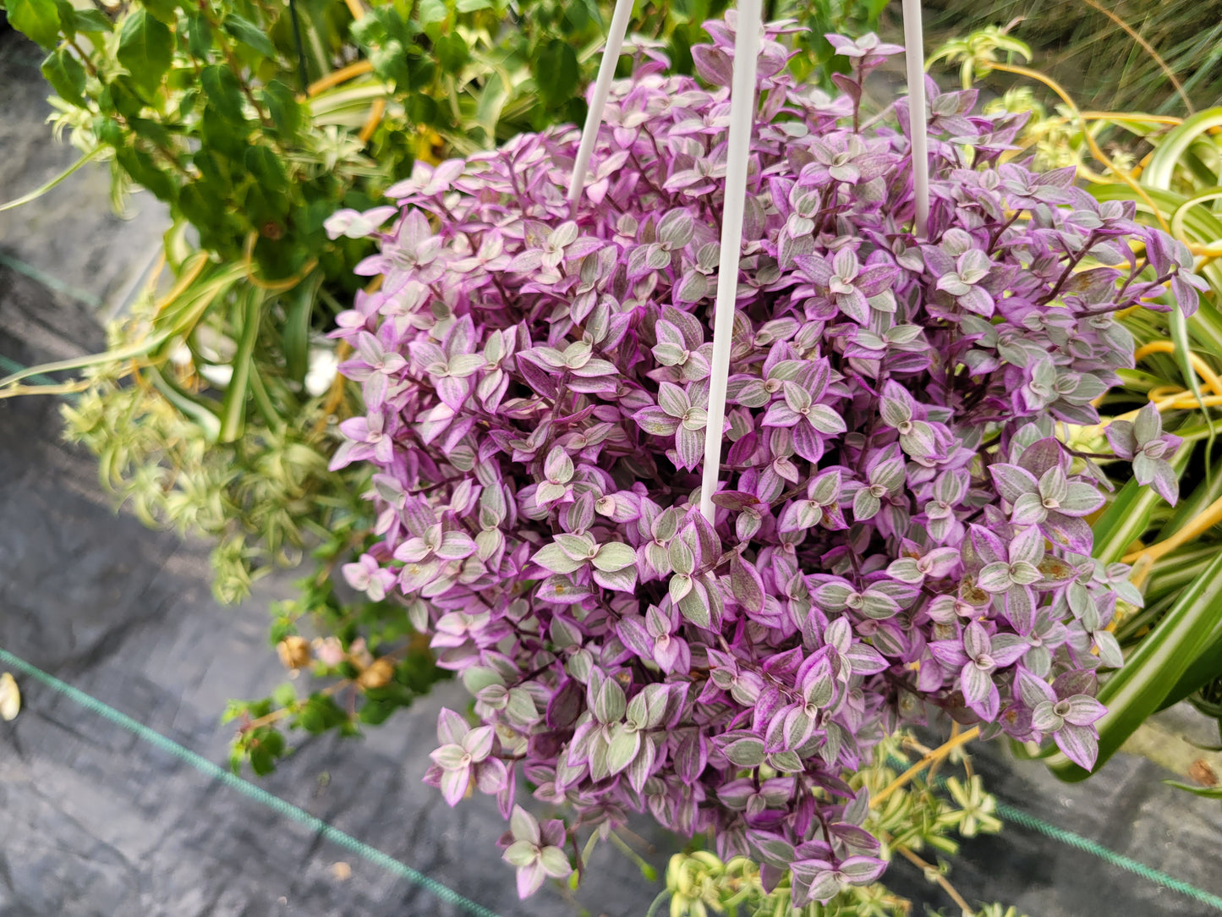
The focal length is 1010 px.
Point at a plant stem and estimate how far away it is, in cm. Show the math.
Location: (925, 763)
Opposite edges: (870, 802), (979, 727)
Size in pixels = √((979 - 870)² + (802 - 727)²) = 132 px
Real size ≈ 6.8 cm
Depth = focal length · real size / size in pixels = 1010 · 6.8 / 132 = 52.0 cm
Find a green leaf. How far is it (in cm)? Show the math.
Location: (241, 367)
Opposite edges: (227, 442), (255, 288)
Size in pixels = √((255 - 227)² + (442 - 288)²) = 157 px
Real size ≈ 8.9 cm
Depth = focal length · real size / size in pixels = 1010 · 8.9 / 157 = 57.3 cm
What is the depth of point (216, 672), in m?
0.725
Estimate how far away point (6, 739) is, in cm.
71.4
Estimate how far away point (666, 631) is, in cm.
36.0
